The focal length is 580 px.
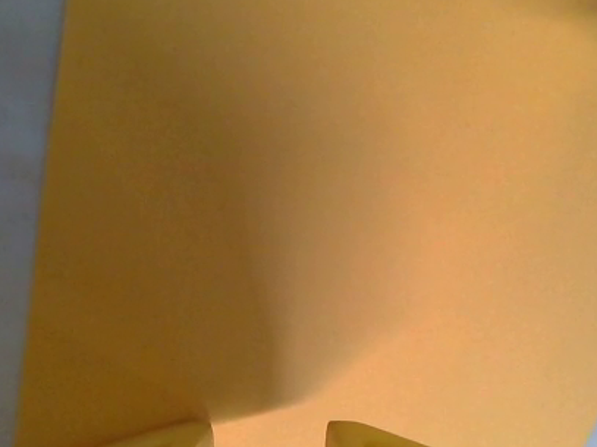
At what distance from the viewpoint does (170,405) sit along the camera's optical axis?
0.274 ft

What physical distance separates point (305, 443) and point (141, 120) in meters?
0.07

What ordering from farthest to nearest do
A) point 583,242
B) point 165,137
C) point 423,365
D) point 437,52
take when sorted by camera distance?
point 583,242
point 423,365
point 437,52
point 165,137

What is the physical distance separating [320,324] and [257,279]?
18 mm

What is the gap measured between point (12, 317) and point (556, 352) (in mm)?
142

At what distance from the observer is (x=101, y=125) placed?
61 millimetres

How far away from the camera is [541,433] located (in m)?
0.18

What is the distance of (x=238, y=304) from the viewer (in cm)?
8.3

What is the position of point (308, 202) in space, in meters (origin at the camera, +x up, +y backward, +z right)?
(0.003, -0.083, 0.001)

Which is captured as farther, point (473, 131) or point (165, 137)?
point (473, 131)

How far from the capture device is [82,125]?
60mm

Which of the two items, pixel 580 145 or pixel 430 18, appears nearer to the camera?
pixel 430 18

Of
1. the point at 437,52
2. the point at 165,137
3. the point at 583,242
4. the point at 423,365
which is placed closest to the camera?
the point at 165,137

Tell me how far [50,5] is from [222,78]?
0.067 ft

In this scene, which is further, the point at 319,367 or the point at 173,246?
the point at 319,367

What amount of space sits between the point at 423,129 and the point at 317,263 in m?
0.03

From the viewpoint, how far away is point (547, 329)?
0.493ft

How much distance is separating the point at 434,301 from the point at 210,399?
4.9 centimetres

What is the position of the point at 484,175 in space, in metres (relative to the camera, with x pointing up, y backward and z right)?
(0.009, -0.106, 0.033)

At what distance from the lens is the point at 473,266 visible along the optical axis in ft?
0.38

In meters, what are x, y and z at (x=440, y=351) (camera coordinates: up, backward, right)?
(-0.027, -0.123, 0.030)

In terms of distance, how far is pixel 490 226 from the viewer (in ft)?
0.38

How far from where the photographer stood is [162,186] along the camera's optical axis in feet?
0.22
